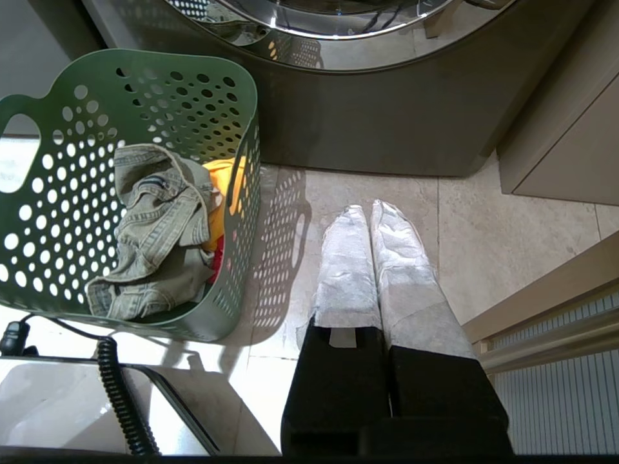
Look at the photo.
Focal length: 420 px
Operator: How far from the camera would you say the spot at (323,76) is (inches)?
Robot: 24.0 in
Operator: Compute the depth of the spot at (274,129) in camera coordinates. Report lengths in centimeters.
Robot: 75.8 cm
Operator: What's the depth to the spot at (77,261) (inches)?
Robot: 25.2 in
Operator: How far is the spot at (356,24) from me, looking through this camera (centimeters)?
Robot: 51.6 cm
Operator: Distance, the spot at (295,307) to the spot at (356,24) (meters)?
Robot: 0.477 m
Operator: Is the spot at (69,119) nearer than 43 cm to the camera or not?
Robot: No
